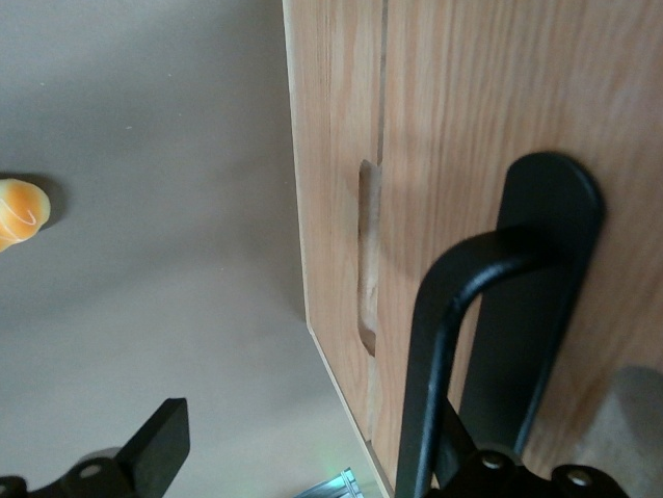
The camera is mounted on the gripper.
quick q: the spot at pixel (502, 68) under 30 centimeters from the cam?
Yes.
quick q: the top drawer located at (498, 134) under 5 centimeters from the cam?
No.
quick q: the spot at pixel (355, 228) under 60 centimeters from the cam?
Yes.
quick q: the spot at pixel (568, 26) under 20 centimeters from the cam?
Yes.
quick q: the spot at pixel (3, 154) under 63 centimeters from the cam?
Yes.
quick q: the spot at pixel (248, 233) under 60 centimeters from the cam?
Yes.
